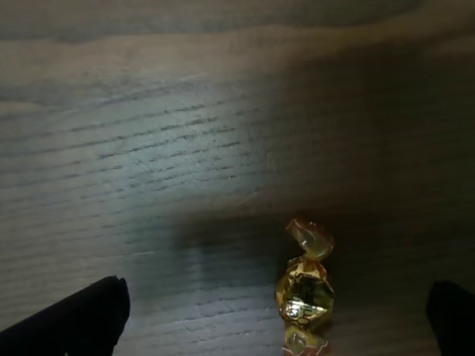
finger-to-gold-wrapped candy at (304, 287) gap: 17 millimetres
